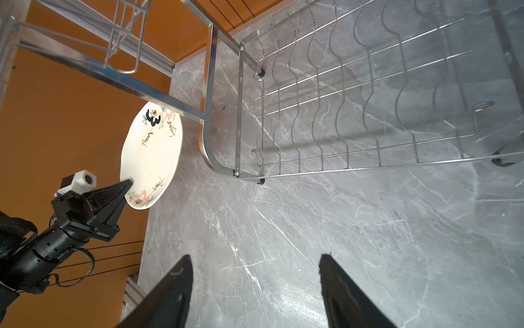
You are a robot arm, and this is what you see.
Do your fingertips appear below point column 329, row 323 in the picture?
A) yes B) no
B
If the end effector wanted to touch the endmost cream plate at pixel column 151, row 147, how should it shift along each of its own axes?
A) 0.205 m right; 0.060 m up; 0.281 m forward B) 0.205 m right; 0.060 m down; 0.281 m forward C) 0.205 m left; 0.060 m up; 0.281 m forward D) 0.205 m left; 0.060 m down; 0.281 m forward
D
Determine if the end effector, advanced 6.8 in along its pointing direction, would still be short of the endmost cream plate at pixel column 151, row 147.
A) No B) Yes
B
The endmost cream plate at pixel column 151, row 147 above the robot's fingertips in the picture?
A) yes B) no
A
